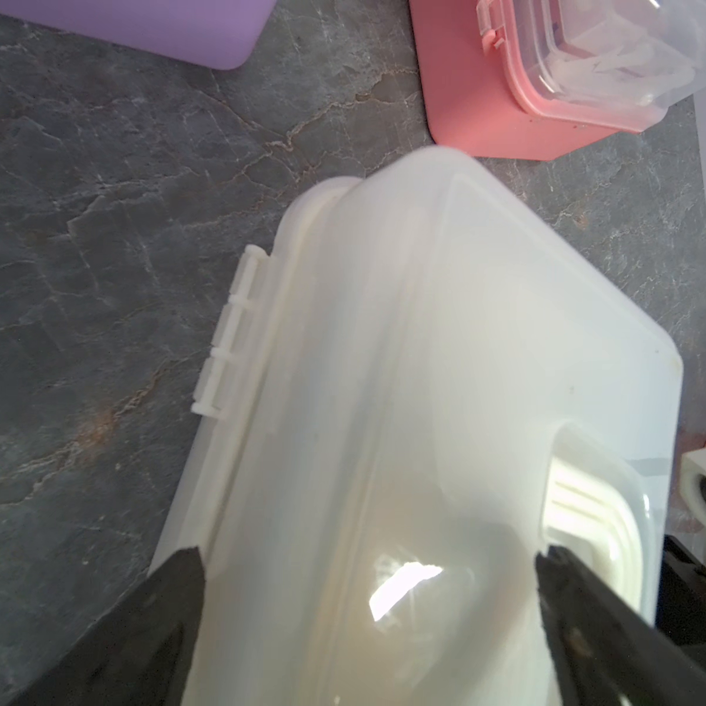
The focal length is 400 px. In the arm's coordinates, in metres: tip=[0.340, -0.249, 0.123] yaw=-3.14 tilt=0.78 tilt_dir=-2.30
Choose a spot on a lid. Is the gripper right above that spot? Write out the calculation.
Lid: at (622, 57)
Going straight down, the gripper lands at: (362, 572)
Offset right in the image: about 0.155 m
Offset up in the image: about 0.193 m
Image right, in the arm's axes = (cos(yaw), sin(yaw)) = (cos(-3.14), sin(-3.14)) = (-1.000, -0.002)
Image up, in the arm's axes = (-sin(yaw), cos(yaw)) = (0.002, -1.000)
Move = offset right * image right + offset up * image up = 0.155 * (-1.000, -0.002) + 0.193 * (0.002, -1.000) = (-0.155, -0.193) m
Goal = tip + move = (0.340, -0.249) + (-0.155, -0.193) = (0.185, -0.442) m
Length of the move = sqrt((-0.155)^2 + (-0.193)^2) = 0.248 m
Lined up (within 0.02 m)? 0.248 >= 0.02, so no
